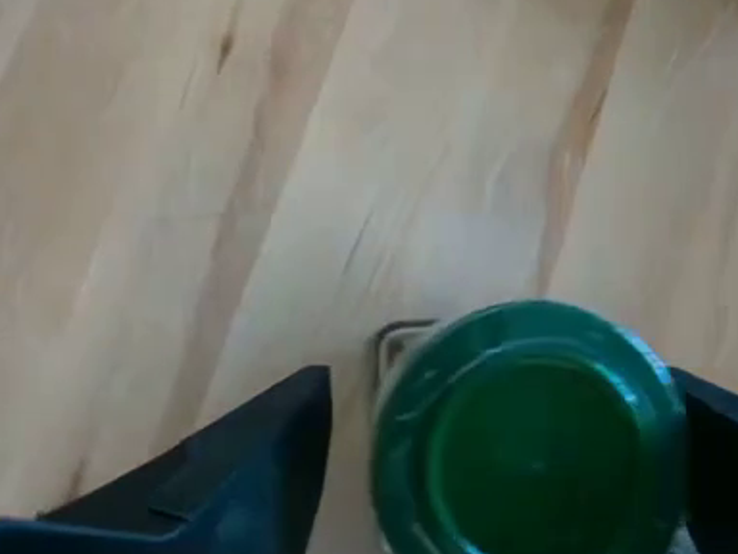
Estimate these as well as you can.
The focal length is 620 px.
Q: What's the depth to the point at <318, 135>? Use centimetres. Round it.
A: 19cm
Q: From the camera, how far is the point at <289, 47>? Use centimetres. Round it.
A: 20cm
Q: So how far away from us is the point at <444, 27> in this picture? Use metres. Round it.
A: 0.20m
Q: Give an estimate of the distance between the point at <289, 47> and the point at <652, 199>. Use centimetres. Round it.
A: 13cm
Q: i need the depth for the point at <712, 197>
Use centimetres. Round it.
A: 20cm
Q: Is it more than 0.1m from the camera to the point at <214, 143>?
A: yes
